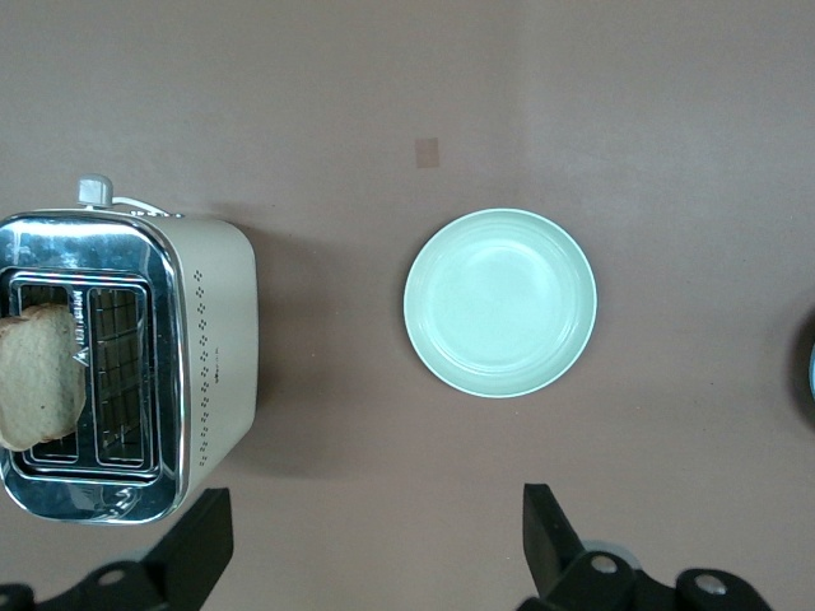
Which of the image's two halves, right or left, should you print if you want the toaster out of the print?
Right
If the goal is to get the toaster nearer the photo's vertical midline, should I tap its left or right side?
Left
